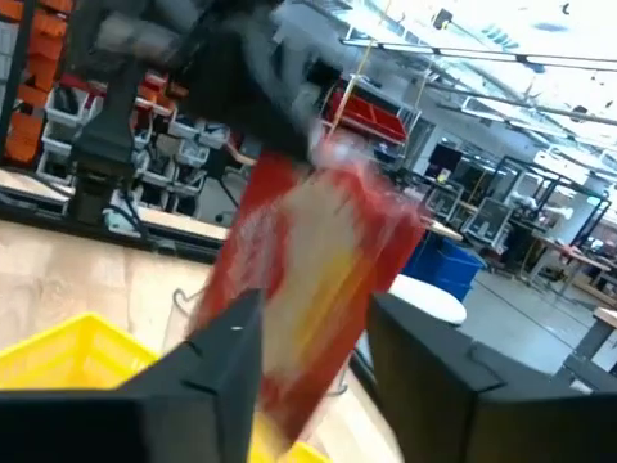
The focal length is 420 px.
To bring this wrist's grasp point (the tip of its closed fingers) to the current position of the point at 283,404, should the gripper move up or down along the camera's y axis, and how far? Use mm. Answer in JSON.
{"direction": "down", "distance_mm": 59}

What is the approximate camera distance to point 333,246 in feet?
0.602

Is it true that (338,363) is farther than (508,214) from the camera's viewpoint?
No

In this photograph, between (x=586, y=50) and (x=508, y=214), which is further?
(x=508, y=214)

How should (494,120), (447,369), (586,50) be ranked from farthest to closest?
(494,120), (586,50), (447,369)

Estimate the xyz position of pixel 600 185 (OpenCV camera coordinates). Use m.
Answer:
(3.294, -0.516, 4.981)

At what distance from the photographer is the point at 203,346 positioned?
0.232ft

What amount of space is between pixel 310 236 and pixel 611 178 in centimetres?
588.7

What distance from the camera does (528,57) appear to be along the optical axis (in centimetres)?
446.8

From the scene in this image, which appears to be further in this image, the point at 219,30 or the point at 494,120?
the point at 494,120

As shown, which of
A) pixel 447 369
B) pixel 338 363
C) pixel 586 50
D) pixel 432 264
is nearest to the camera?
pixel 447 369

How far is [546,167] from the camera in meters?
5.121

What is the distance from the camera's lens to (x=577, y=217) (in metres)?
5.080

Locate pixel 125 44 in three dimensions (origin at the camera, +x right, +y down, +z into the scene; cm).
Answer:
(-8.2, -8.4, 18.0)

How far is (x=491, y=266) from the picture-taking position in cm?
529.2

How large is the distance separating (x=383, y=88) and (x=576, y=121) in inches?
85.36

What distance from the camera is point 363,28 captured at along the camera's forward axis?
4.767 meters

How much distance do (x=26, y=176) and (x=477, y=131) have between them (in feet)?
16.968

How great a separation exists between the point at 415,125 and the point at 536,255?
2.107m

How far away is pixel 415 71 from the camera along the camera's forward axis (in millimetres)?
4930

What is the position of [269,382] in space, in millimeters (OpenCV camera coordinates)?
(-18, 69, 188)

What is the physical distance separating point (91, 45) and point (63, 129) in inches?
82.38

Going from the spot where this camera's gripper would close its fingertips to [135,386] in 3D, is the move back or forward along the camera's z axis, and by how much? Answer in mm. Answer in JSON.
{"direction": "back", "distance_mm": 54}

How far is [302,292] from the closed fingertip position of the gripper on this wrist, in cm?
7.9

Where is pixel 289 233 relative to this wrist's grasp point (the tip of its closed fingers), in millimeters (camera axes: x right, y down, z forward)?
(-10, -18, 88)

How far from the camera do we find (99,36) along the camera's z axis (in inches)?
6.71

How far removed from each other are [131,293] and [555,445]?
20.75 inches
